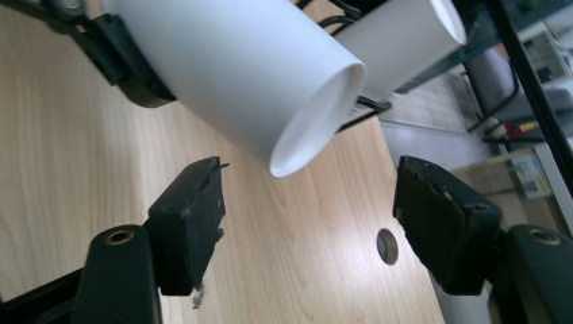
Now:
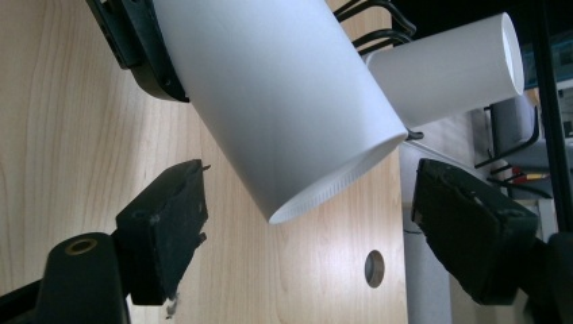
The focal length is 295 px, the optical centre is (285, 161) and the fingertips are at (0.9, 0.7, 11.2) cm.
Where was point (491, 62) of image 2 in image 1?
[426, 20]
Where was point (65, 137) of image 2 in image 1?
[59, 185]
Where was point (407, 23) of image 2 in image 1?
[348, 7]
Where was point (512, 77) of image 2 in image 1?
[452, 29]
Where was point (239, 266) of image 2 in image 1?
[253, 271]
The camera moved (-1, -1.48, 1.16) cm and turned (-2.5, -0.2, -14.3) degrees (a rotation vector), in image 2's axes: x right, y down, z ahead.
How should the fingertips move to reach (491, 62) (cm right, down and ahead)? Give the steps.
Match in image 1: (426, 20)
Lens distortion: small
With the camera's turn undone = (426, 20) rotated by (2.5, 0.2, 14.3) degrees = (463, 44)
Parallax in x = 463 - 491 = -28 px
Pixels from centre = 463 - 285 = 178 px
Depth = (focal length * move right - pixels from centre * move ahead) / parallax = (295 * (-1) - 178 * 1.16) / (-28) = (-295 - 206.48) / (-28) = -501.48 / (-28) = 17.9 cm
Right of the camera = (x - centre x) * depth / focal length = (491 - 285) * 17.9 / 295 = 12.5 cm
Down from the camera = (y - centre y) * depth / focal length = (62 - 161) * 17.9 / 295 = -6.0 cm
Offset = (right, down, depth) - fingertips = (12.5, -6.0, 17.9) - (0.9, 0.7, 11.2) = (11.6, -6.7, 6.7) cm
Between the fingers? no
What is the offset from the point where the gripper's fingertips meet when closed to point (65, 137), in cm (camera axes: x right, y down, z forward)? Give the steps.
Match in image 1: (59, 185)
Lens distortion: small
With the camera's turn undone = (59, 185) rotated by (2.5, 0.2, 14.3) degrees = (63, 116)
Parallax in y = 116 - 137 = -21 px
Pixels from centre = 116 - 161 = -45 px
Depth = (focal length * move down - pixels from centre * move ahead) / parallax = (295 * (-1.48) - (-45) * 1.16) / (-21) = (-436.6 - (-52.2)) / (-21) = -384.4 / (-21) = 18.3 cm
Right of the camera: about -13.8 cm
Down from the camera: about -1.5 cm
Offset = (right, down, depth) - fingertips = (-13.8, -1.5, 18.3) - (0.9, 0.7, 11.2) = (-14.7, -2.2, 7.1) cm
Between the fingers? no
